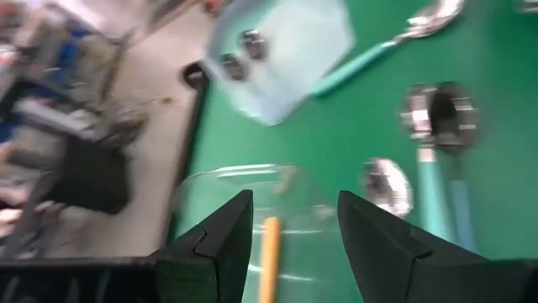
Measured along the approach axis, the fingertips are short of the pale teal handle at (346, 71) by twenty-seven centimetres.
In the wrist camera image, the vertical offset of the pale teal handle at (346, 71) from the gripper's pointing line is four centimetres up.
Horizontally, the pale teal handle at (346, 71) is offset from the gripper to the right.
